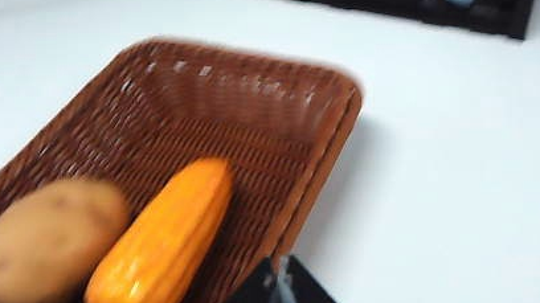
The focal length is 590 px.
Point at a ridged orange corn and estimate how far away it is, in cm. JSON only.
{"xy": [140, 279], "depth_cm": 31.2}
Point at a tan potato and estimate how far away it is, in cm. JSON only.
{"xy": [52, 236], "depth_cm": 32.8}
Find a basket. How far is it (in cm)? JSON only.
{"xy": [172, 103], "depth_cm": 48.2}
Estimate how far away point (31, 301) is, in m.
0.326
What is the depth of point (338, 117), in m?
0.389
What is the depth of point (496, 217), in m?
0.403
